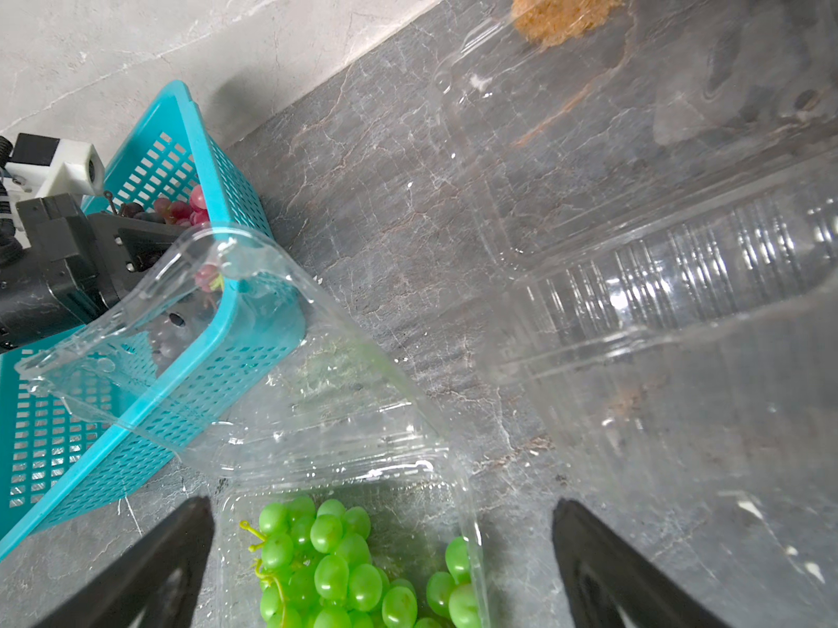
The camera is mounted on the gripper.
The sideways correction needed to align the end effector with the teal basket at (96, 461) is 20.2 centimeters left.
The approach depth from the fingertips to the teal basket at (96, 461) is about 11.1 centimeters.
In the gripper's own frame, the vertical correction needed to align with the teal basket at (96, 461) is 10.6 centimeters down.
